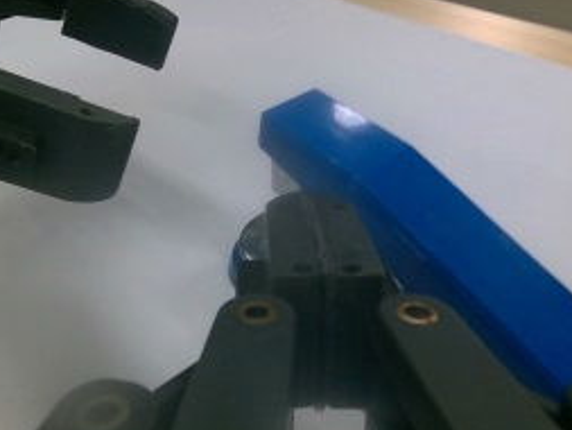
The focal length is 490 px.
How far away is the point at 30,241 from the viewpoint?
193 millimetres

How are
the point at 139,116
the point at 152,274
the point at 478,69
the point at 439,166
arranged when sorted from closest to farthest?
the point at 152,274 < the point at 439,166 < the point at 139,116 < the point at 478,69

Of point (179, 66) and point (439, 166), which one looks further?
point (179, 66)

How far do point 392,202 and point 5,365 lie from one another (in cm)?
13.0

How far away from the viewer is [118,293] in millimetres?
172

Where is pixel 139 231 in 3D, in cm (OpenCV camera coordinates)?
(-5.9, 0.7, 19.5)

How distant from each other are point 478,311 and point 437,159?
12.1 cm

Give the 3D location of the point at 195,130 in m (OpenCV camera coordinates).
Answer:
(-0.046, -0.043, 0.247)

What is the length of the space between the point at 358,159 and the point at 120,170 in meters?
0.06

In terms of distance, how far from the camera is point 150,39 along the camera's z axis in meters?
0.18

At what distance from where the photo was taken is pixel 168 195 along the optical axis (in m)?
0.21

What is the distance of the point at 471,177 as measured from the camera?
8.29 inches

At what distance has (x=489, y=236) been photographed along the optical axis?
4.75 inches

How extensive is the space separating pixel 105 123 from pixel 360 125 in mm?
70

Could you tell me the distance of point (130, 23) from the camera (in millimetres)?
181

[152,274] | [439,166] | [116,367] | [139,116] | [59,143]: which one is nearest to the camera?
[59,143]

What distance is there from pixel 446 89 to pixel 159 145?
0.15 m

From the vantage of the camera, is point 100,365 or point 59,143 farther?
point 100,365

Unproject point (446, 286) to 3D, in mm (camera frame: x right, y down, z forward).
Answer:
(37, 16, 116)

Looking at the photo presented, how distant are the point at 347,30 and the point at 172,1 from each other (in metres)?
0.15

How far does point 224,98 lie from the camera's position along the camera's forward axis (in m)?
0.27

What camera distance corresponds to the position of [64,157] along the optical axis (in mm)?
102

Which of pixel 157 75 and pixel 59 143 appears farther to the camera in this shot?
pixel 157 75
